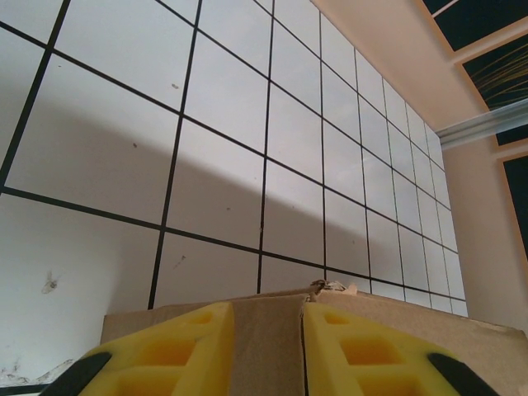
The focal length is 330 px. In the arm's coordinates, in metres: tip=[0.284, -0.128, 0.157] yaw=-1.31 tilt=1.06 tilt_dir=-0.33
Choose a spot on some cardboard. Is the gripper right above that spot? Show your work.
Cardboard: pixel (268, 367)
Spot straight below the gripper: (264, 318)
Gap right in the picture ≈ 0.004 m
Gap up in the picture ≈ -0.013 m
Picture right, in the arm's axes = (cos(yaw), sin(yaw)) = (cos(-1.31), sin(-1.31)) = (0.258, -0.966)
Picture up, in the arm's axes = (-sin(yaw), cos(yaw)) = (0.966, 0.258)
Move = gap right * picture right + gap up * picture up = 0.004 * (0.258, -0.966) + (-0.013) * (0.966, 0.258) = (-0.012, -0.007) m
Target = tip + move = (0.284, -0.128) + (-0.012, -0.007) = (0.272, -0.135) m
Length of the move = sqrt((-0.012)^2 + (-0.007)^2) = 0.014 m
Lined up (within 0.02 m)? 0.014 < 0.02, so yes
